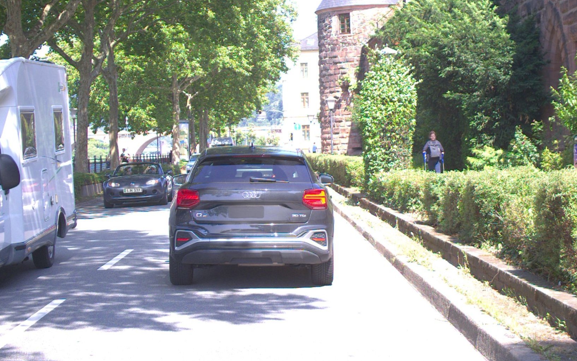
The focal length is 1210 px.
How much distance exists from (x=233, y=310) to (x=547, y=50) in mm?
27373

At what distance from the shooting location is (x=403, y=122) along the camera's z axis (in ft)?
87.1

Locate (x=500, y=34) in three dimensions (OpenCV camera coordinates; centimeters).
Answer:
(634, -433, 3622)

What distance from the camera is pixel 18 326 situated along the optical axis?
10404mm

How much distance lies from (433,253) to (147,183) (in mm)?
18563

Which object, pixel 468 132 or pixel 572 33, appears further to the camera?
pixel 468 132

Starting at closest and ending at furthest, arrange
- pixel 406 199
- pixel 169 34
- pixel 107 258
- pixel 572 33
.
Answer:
1. pixel 107 258
2. pixel 406 199
3. pixel 572 33
4. pixel 169 34

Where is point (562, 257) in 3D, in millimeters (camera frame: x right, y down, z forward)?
(2215, 620, 9805)

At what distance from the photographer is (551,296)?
30.3 feet

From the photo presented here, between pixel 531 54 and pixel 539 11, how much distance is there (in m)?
2.81

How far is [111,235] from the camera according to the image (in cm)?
2126

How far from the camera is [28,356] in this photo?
8825 millimetres

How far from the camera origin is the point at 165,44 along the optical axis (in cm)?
7267

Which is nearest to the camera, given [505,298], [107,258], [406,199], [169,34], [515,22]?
[505,298]

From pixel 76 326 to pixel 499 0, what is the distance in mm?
30909

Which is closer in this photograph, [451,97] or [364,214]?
[364,214]

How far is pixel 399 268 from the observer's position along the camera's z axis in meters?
15.1

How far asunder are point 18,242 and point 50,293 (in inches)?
26.3

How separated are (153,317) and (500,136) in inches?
1051

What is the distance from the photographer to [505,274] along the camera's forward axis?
11.1m

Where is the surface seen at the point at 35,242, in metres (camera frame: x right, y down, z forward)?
(-2.83, 0.69, 13.53)

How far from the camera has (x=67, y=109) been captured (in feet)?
51.8

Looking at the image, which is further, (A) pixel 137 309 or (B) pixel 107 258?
(B) pixel 107 258
